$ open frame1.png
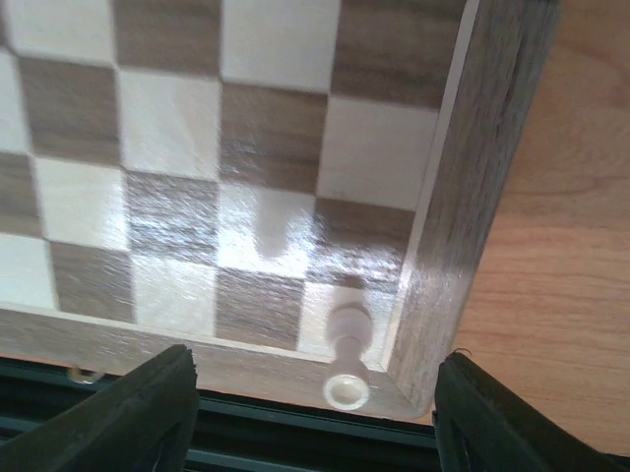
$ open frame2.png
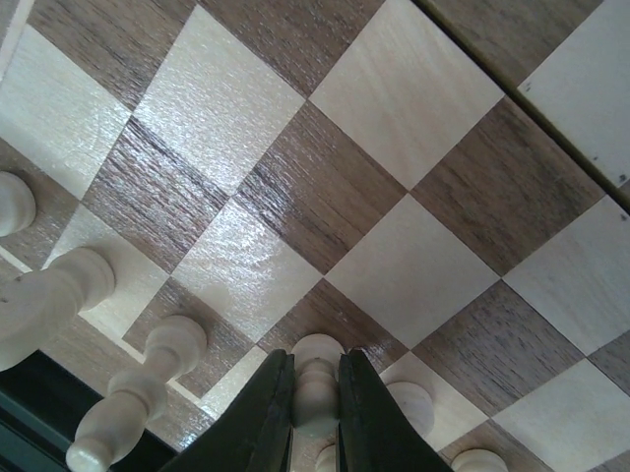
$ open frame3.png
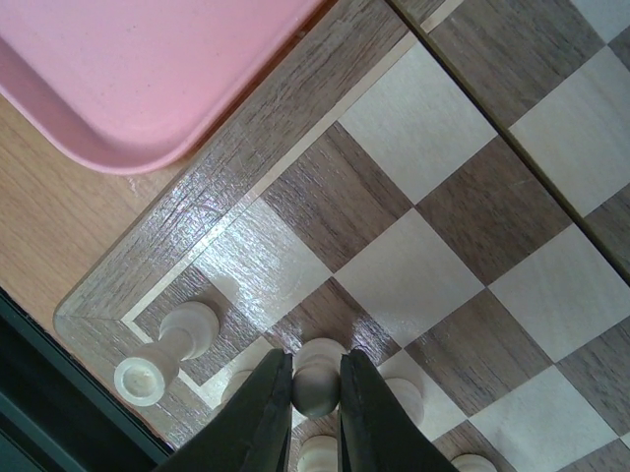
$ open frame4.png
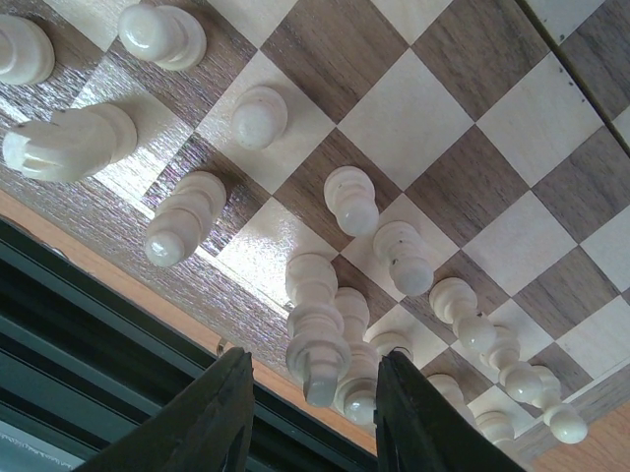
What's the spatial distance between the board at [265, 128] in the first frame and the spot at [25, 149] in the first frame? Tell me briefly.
Estimated: 7.9 centimetres.
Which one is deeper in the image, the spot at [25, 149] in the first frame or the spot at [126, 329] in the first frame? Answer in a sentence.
It's the spot at [126, 329] in the first frame.
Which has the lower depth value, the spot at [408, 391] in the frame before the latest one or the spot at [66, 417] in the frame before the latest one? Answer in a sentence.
The spot at [408, 391] in the frame before the latest one is closest.
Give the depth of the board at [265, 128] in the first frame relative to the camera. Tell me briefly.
Roughly 11.2 centimetres.
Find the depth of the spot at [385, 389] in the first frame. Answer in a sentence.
I'd estimate 14.4 centimetres.
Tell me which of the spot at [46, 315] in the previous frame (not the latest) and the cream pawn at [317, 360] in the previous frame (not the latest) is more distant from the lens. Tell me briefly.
the spot at [46, 315] in the previous frame (not the latest)
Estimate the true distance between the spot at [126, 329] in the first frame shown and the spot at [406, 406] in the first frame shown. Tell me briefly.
11.0 centimetres or so.
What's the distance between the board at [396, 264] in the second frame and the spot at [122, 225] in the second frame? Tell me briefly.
Estimated: 7.3 centimetres.
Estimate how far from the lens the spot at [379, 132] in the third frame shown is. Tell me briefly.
Looks like 10.0 centimetres.
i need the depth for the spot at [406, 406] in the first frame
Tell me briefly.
Estimated at 14.6 centimetres.
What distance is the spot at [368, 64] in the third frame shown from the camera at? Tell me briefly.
Roughly 9.7 centimetres from the viewpoint.
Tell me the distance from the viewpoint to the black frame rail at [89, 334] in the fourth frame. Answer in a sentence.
It's 18.9 centimetres away.
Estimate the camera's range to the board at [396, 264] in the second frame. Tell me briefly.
Estimated at 9.4 centimetres.
